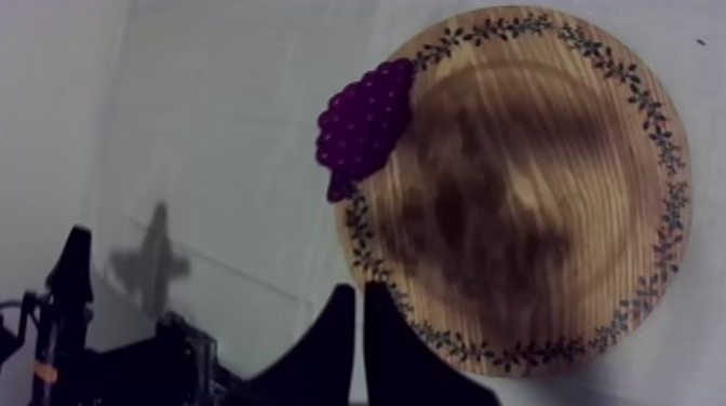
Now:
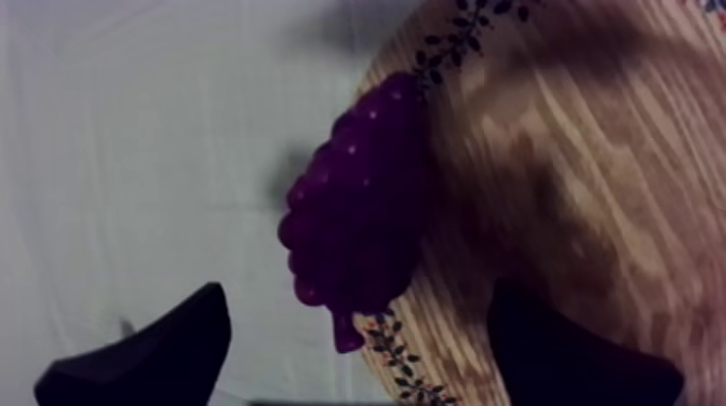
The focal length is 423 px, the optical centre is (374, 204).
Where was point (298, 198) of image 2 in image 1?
[335, 102]
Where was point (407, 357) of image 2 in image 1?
[365, 234]
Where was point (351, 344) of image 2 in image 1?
[337, 194]
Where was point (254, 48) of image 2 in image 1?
[331, 33]
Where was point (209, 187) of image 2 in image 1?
[274, 108]
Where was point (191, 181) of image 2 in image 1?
[263, 103]
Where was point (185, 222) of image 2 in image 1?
[248, 129]
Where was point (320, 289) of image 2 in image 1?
[330, 152]
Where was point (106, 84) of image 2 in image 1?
[221, 31]
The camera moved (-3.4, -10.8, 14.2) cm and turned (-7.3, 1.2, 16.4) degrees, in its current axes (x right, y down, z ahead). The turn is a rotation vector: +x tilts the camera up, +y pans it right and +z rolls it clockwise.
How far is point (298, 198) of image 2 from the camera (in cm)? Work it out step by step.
Match in image 1: (335, 102)
Lens distortion: small
Without the rotation = (335, 102) rotated by (7.3, -1.2, -16.4) degrees = (288, 61)
Shift in y = 61 - 198 = -137 px
Pixels from centre = 61 - 204 = -143 px
Depth = (focal length × move down - pixels from centre × move ahead) / shift = (423 × (-10.8) - (-143) × 14.2) / (-137) = (-4568.4 - (-2030.6)) / (-137) = -2537.8 / (-137) = 18.5 cm
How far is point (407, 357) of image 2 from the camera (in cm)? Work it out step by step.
Match in image 1: (365, 234)
Lens distortion: too large to triangulate
Estimated depth ≈ 23.1 cm
